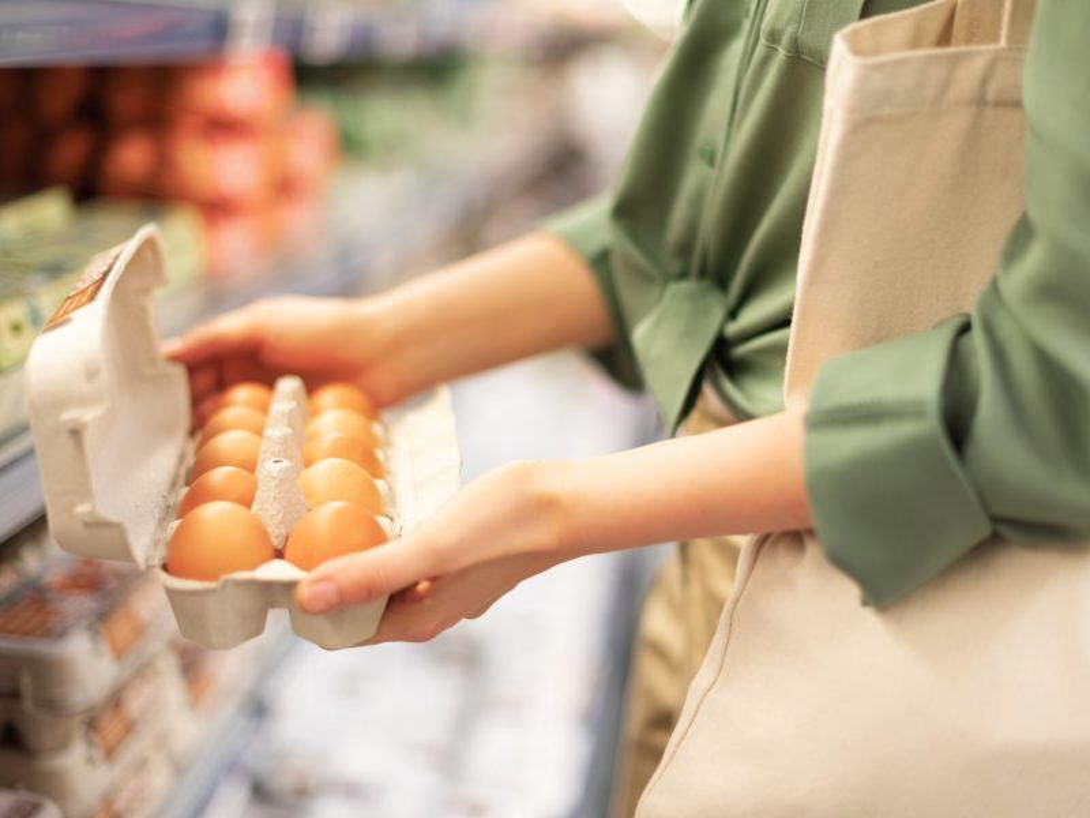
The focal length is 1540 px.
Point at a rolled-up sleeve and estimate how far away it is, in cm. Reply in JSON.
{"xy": [596, 258], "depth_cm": 88.9}
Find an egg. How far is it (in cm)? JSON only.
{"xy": [218, 543], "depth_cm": 64.5}
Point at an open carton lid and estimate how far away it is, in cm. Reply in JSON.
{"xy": [108, 408], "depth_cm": 62.7}
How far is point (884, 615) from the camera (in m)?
0.633
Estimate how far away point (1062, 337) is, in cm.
57.9
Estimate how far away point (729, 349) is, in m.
0.766
